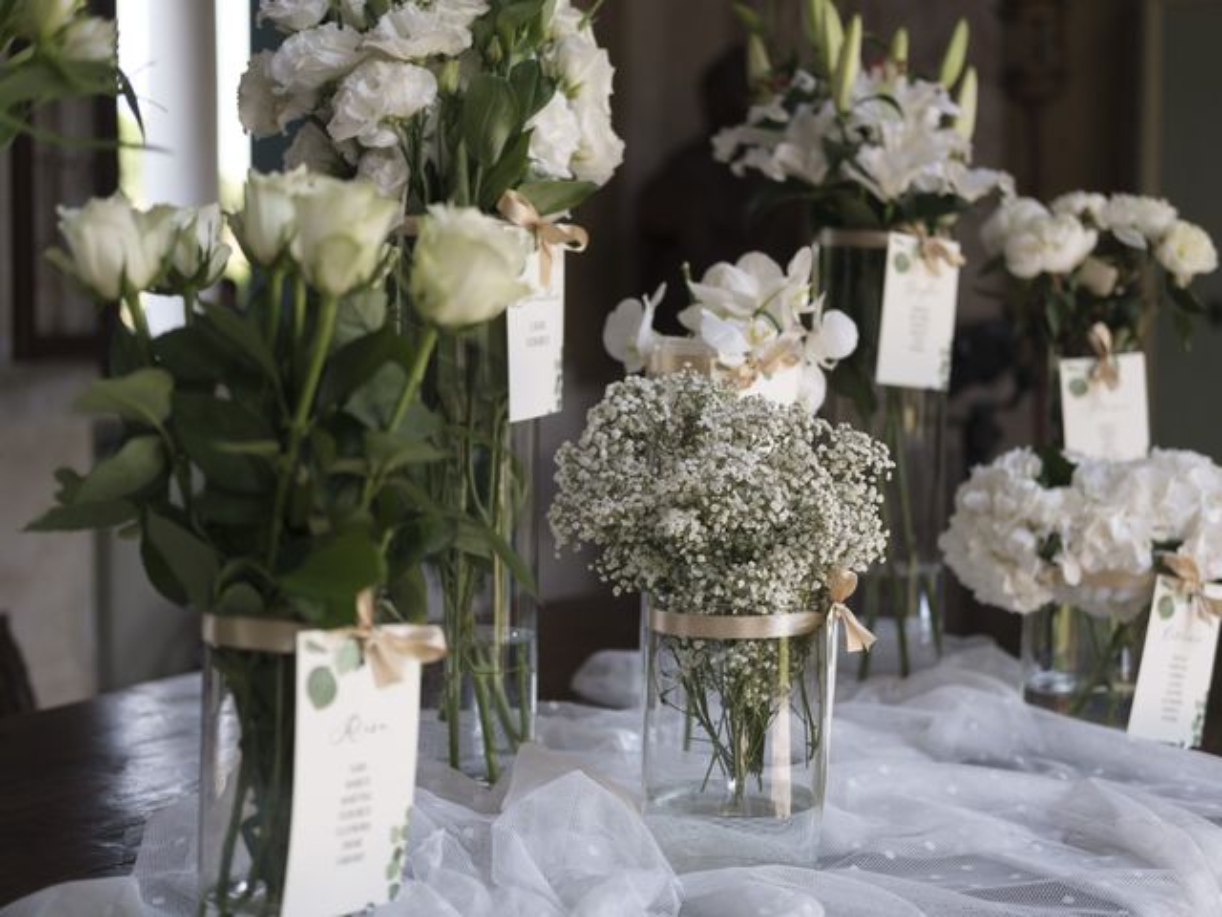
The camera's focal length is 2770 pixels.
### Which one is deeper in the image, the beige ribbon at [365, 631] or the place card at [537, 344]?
the place card

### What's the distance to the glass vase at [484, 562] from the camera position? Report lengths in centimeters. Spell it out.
one hundred ninety-five centimetres

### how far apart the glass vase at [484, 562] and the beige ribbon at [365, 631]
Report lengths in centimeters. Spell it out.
thirty-seven centimetres

